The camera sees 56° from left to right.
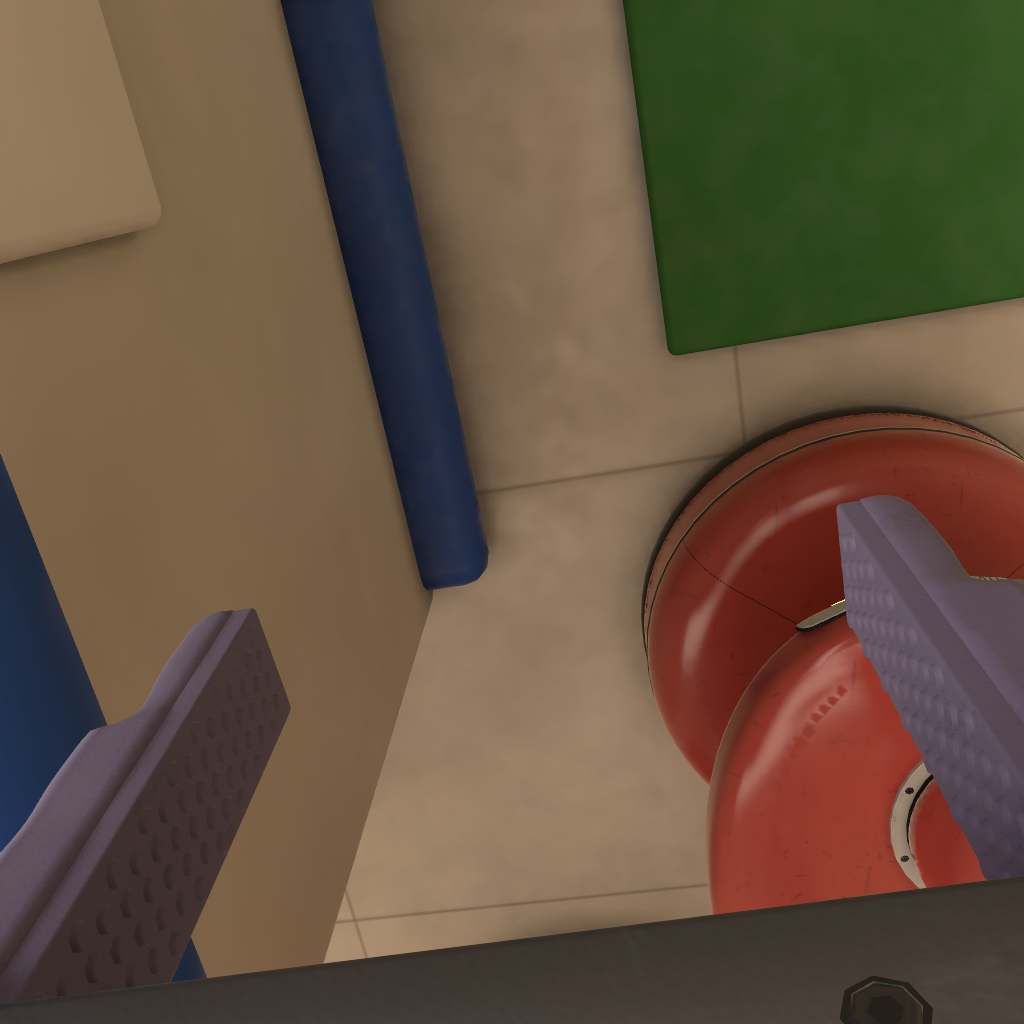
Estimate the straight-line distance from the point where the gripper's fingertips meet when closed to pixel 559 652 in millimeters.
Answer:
1045

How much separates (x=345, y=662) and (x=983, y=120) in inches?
30.43

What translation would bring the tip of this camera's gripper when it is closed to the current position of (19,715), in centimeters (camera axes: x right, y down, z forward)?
(-10.7, 2.6, 4.8)

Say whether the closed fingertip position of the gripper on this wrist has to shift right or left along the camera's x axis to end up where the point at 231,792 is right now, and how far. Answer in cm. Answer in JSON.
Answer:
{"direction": "left", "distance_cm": 4.4}

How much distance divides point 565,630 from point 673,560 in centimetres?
21.7

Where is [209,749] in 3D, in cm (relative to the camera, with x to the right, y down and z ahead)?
(-4.0, 3.2, 12.9)

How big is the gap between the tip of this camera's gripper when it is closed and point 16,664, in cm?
11.9

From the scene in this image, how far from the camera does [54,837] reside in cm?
10.7

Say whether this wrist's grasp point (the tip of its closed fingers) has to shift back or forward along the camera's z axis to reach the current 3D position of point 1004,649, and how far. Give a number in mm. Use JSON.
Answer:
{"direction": "back", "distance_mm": 51}

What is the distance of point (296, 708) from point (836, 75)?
0.751 metres

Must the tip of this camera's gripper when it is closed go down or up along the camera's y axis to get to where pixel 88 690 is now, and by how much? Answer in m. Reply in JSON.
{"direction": "down", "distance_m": 0.027}

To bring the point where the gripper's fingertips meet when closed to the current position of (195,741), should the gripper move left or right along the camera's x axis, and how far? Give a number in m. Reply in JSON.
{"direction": "left", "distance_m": 0.047}

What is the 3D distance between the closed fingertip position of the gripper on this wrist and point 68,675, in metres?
0.128

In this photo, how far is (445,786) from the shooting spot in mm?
1268

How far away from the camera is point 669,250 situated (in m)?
0.978

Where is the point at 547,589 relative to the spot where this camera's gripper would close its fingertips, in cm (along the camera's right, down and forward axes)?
(3.7, 7.7, 100.1)

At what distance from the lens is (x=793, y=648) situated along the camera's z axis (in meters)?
0.682

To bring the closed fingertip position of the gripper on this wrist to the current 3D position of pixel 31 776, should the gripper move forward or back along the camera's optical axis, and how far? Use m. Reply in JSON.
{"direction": "forward", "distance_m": 0.050}

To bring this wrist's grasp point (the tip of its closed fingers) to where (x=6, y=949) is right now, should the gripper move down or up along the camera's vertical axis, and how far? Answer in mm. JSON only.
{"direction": "down", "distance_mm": 26}

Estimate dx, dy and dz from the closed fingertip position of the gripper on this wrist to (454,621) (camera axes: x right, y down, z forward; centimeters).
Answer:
(-7.5, 11.7, 102.5)
